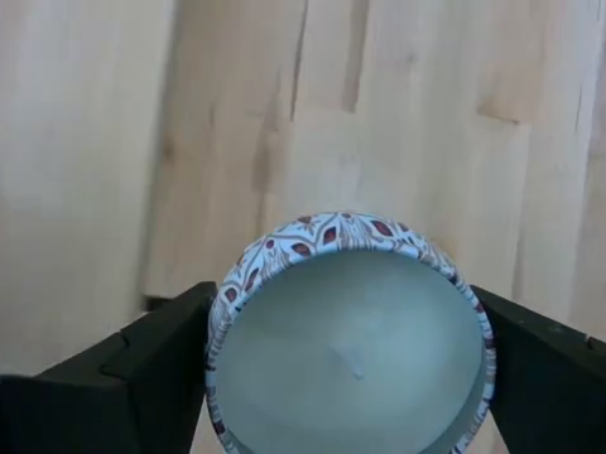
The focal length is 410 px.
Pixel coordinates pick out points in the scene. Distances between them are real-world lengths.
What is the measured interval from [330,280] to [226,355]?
0.03 meters

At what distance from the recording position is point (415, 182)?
291 millimetres

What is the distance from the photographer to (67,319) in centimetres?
27.5

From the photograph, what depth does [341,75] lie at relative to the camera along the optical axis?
0.29m

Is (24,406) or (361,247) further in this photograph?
(361,247)

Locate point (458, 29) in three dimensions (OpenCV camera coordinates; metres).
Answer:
(0.113, -0.143, 0.294)

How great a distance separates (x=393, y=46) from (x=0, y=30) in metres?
0.27

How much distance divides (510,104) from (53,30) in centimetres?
32.4

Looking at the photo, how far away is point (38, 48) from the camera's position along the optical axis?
0.28 m

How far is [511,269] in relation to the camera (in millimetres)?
295

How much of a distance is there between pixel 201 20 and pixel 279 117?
0.281 ft

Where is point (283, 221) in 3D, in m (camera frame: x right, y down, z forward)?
(-0.013, -0.004, 0.284)

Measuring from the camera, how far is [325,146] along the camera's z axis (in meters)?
0.29

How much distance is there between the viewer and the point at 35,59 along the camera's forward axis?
0.905 ft

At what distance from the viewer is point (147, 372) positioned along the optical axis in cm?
6.5

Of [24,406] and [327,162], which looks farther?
[327,162]

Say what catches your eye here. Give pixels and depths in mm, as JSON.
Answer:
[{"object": "patterned candle tin", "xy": [350, 341], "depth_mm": 82}]

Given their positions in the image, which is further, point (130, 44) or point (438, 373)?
point (130, 44)
